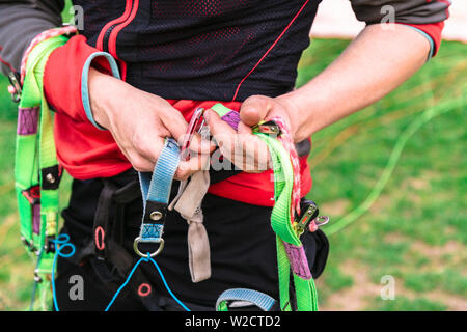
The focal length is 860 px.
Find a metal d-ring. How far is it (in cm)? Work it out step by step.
Position in the image: (147, 255)
Edge pixels: (133, 248), (163, 248)
Span in the image = 163 - 133 = 30 px
True span ≈ 3.9 cm
Depth = focal length × true span / span in the image = 860 × 3.9 / 30 = 111.8 cm
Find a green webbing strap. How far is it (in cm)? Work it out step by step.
Position in the image: (33, 165)
Edge pixels: (37, 45), (42, 308)
Span in the image = √((42 - 37)² + (308 - 45)²) = 263 px
True span ≈ 39.0 cm
Depth = focal length × true span / span in the image = 860 × 39.0 / 263 = 127.5 cm
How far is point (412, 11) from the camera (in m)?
1.188
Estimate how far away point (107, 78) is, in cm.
111.2
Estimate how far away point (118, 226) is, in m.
1.234
